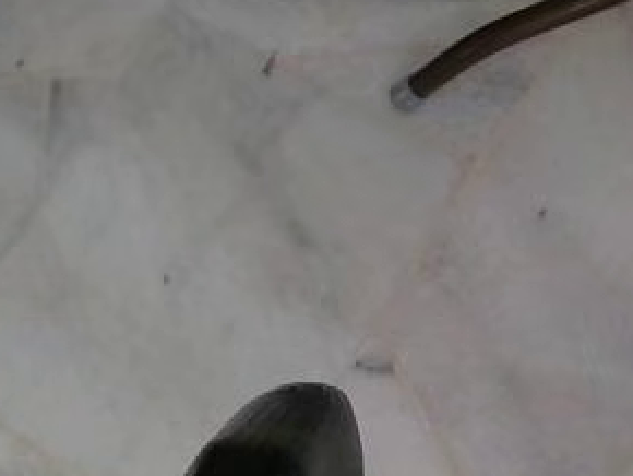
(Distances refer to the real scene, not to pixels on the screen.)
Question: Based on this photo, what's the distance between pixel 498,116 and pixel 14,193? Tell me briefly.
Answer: roughly 43.6 cm

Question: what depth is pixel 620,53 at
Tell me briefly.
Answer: 73.7 cm.

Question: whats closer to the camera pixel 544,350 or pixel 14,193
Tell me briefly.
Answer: Pixel 544,350 is nearer the lens.

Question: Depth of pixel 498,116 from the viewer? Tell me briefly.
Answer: 74.9 cm, roughly.

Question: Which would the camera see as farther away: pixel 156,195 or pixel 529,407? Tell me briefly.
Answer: Pixel 156,195, it's more distant.

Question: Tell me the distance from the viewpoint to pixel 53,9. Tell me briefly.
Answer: I'd estimate 90.3 cm.

